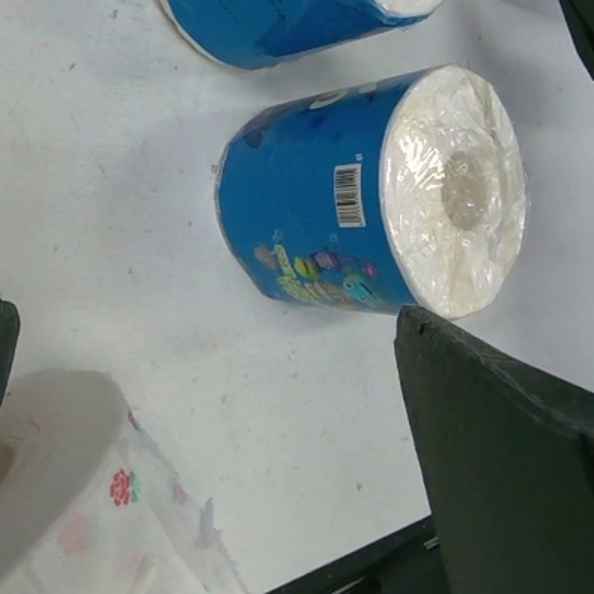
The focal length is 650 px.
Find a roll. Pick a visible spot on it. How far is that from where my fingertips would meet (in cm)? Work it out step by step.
Where the fingertips would meet: pixel (202, 315), depth ≈ 14.9 cm
Roll: pixel (372, 202), depth ≈ 25.2 cm
Ahead = object depth − fingertip depth = 25.2 − 14.9 = 10.3 cm
Right of the fingertips ≈ 6.2 cm
Down from the fingertips ≈ -3.2 cm
Distance = √(ahead² + right² + down²) = √(10.3² + 6.2² + (-3.2)²) = 12.4 cm
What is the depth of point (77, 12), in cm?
28.0
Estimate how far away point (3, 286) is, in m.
0.257
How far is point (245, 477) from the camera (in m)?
0.334
